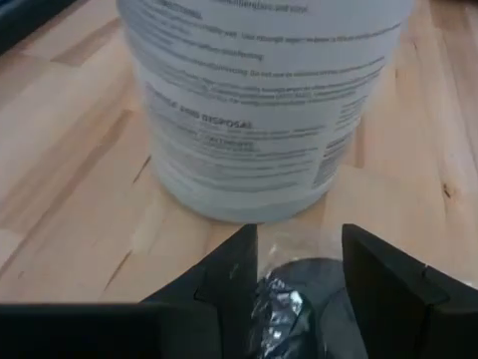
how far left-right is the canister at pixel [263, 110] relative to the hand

Left 0.014 m.

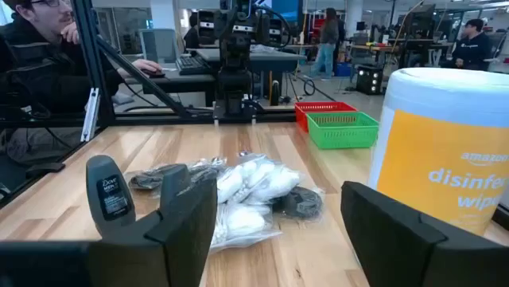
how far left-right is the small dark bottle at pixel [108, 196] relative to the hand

Left 0.182 m.

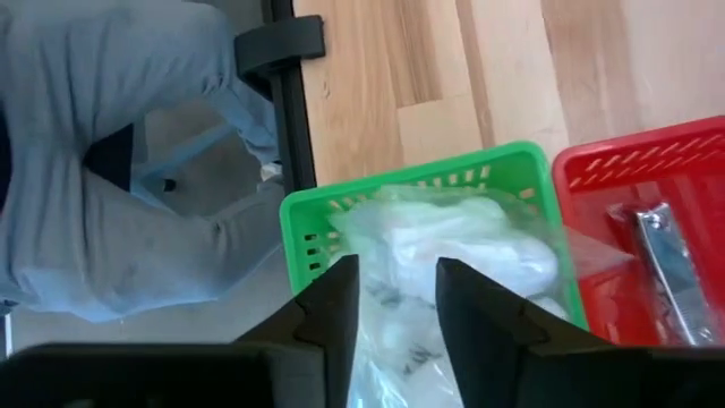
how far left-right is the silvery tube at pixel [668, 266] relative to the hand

Right 0.130 m.

